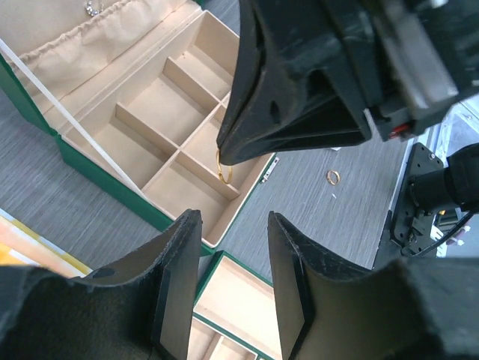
How far apart are the fingertips and the green jewelry box seen at <145, 90>? Use inches. Roughly is fine. Return JSON. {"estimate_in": 10}
